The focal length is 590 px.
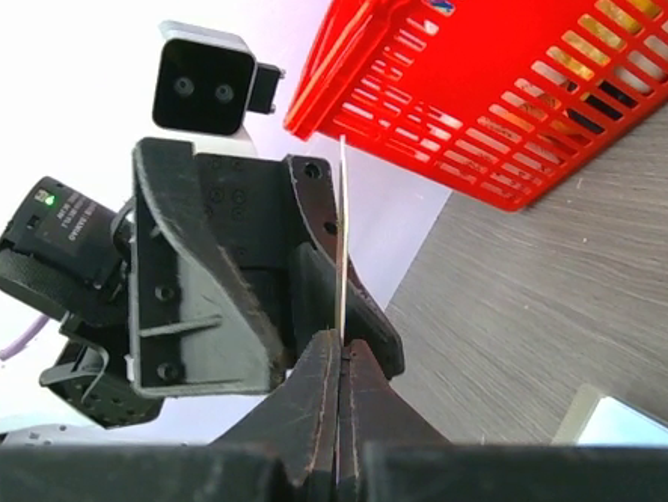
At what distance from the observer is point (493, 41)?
1.403 feet

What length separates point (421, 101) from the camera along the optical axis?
47.8 cm

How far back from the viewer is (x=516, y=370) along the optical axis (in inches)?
18.37

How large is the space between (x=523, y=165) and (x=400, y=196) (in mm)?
280

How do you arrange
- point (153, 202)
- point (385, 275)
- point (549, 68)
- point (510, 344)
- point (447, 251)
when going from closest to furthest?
point (153, 202), point (549, 68), point (510, 344), point (447, 251), point (385, 275)

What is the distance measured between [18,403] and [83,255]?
0.547ft

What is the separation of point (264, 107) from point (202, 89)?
0.101 ft

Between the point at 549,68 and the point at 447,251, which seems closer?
the point at 549,68

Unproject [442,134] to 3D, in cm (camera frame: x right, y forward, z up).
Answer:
(9.2, 50.4, 9.8)

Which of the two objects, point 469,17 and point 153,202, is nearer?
point 153,202

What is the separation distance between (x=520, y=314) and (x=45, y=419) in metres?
0.372

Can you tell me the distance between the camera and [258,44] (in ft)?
2.338

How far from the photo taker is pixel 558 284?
469 millimetres

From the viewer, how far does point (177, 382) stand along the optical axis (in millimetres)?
214

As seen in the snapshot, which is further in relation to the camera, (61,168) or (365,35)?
(61,168)

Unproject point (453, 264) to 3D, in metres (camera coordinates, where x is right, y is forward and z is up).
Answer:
(0.131, 0.647, -0.015)

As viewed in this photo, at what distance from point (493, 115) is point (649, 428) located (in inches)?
10.65

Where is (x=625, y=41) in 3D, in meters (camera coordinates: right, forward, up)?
(0.206, 0.418, 0.149)

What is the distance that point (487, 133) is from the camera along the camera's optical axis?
0.491 m

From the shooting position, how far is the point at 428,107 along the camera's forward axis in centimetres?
48.4

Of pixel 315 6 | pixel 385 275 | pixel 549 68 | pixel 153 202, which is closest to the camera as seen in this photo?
pixel 153 202

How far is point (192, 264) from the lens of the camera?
0.666 ft
